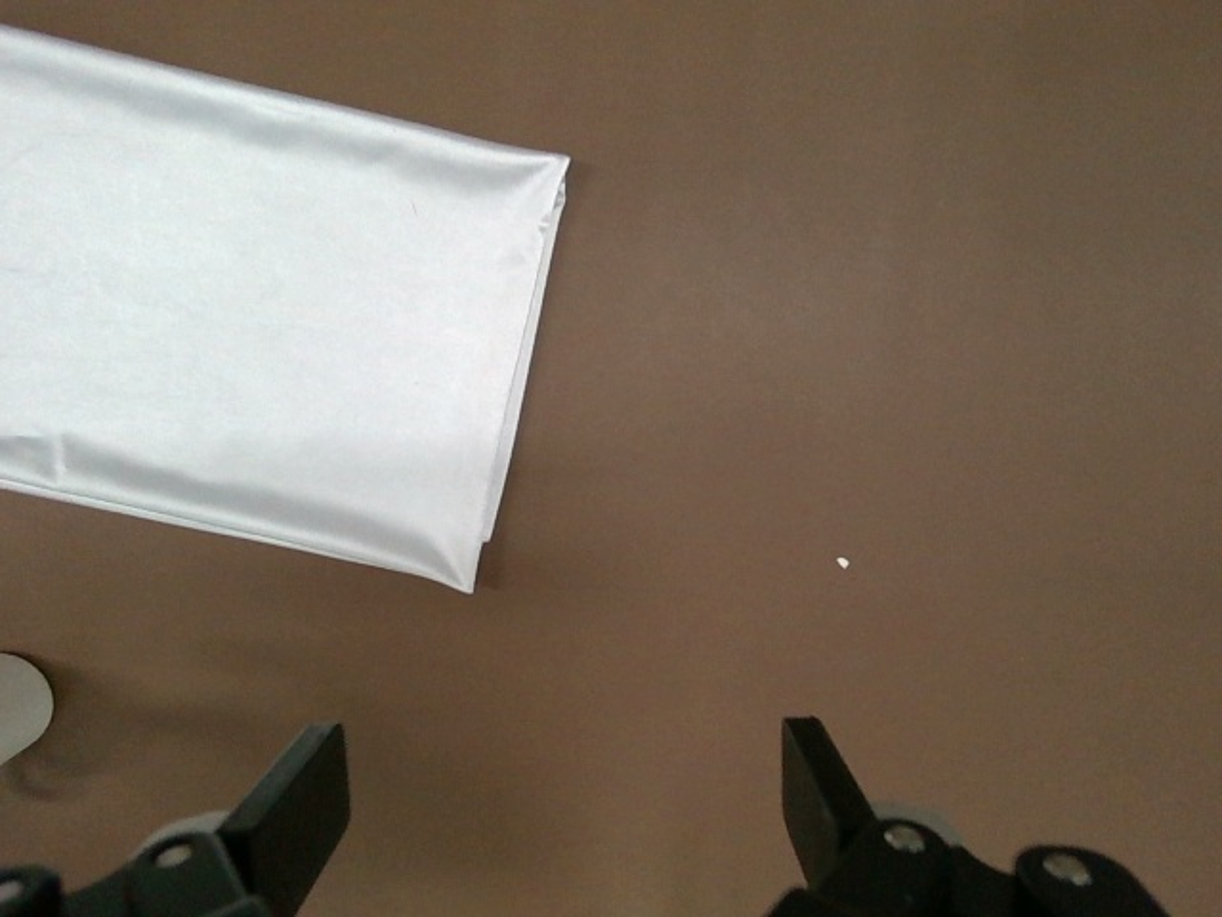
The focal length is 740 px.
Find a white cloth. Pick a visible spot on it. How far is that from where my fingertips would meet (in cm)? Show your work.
Where the fingertips would meet: at (567, 730), depth ≈ 16.4 cm
White cloth: at (270, 295), depth ≈ 57.9 cm
Ahead = object depth − fingertip depth = 57.9 − 16.4 = 41.5 cm
Right of the fingertips ≈ -26.1 cm
Down from the fingertips ≈ -19.1 cm
Straight-line distance = √(ahead² + right² + down²) = √(41.5² + (-26.1)² + (-19.1)²) = 52.6 cm
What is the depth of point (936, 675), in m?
0.62
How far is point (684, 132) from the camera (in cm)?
56.9
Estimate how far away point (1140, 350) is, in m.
0.59
